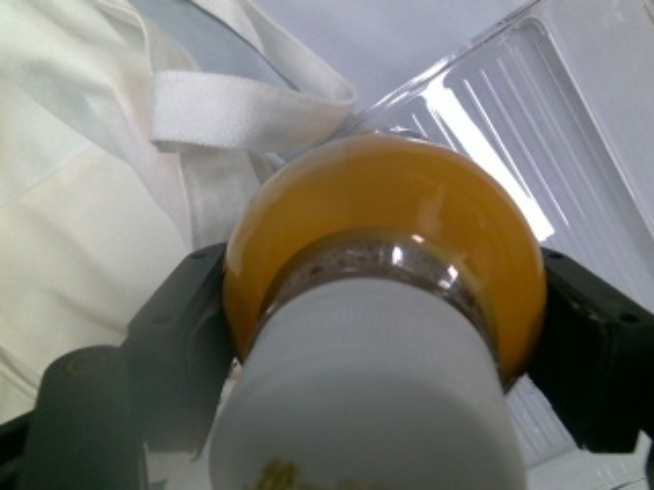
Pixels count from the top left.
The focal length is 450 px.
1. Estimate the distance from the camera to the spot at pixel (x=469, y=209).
around 7.8cm
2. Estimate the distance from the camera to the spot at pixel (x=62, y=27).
around 19.0cm
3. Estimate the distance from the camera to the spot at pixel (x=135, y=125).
around 19.0cm
